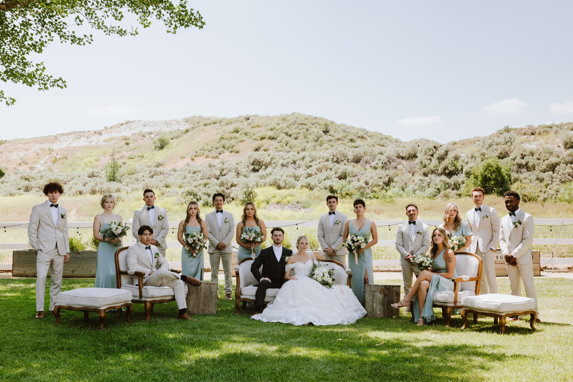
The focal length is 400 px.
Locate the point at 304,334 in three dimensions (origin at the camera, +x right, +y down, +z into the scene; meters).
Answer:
(0.21, 1.71, 4.78)

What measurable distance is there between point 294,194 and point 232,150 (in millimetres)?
14240

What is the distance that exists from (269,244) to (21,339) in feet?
27.4

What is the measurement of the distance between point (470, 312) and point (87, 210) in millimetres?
25069

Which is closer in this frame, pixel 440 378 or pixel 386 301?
pixel 440 378

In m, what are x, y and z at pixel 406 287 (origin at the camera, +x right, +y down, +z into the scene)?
(1.93, 1.57, 6.50)

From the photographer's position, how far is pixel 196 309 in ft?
19.6

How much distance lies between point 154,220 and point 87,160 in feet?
129

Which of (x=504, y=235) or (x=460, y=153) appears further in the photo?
(x=460, y=153)

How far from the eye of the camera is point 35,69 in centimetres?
951

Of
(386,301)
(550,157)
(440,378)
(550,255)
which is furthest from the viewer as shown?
(550,157)

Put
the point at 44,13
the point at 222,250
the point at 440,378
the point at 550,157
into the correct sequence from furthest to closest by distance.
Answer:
the point at 550,157, the point at 44,13, the point at 222,250, the point at 440,378

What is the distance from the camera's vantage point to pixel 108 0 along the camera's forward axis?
9.59 metres

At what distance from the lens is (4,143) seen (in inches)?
1869

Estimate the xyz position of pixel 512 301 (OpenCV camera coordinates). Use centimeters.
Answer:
(269, 132, 479)

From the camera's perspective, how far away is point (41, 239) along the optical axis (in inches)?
231

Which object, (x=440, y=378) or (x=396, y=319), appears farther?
(x=396, y=319)

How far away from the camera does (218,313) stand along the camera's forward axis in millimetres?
6156

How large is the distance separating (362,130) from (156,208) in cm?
4039

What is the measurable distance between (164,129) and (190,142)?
10.8 metres

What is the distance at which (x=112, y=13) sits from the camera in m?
9.80

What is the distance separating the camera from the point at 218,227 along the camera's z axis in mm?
7340

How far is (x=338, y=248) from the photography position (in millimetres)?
6922
